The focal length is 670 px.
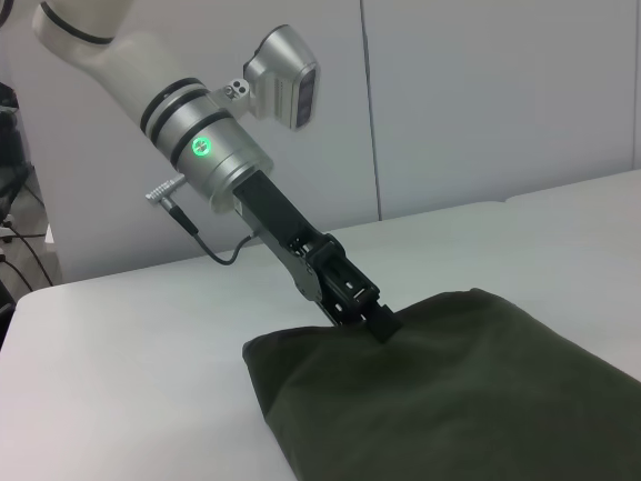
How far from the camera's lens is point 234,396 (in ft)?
1.607

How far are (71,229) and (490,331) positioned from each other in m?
0.514

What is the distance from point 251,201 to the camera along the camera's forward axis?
478mm

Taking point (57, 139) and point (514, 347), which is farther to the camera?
point (57, 139)

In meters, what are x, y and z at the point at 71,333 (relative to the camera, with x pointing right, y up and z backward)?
(-0.232, -0.087, -0.633)

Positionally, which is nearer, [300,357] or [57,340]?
[300,357]

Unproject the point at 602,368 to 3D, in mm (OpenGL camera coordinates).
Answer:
(189, -86, -451)

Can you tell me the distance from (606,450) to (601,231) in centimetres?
39.7

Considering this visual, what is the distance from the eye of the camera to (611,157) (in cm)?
95.3

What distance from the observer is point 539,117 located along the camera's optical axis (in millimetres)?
906

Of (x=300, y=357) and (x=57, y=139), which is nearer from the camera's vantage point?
(x=300, y=357)

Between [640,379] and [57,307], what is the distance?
1.802 feet

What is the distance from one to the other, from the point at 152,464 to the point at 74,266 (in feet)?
1.459

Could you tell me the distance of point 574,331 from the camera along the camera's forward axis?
509mm

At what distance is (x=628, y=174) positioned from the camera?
932 mm

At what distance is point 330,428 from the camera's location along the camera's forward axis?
41.9 cm

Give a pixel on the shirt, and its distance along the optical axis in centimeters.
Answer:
(500, 417), 41.1 centimeters

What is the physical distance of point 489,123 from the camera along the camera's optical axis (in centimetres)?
88.9
